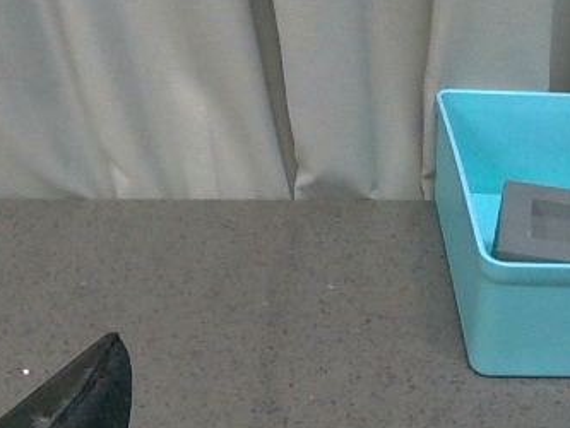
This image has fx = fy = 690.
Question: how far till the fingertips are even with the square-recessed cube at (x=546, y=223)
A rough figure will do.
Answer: Something like 33cm.

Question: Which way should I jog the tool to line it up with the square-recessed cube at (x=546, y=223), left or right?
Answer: The answer is right.

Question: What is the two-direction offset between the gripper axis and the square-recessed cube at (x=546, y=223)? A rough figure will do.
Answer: It's 13cm to the right and 17cm down in the gripper's frame.

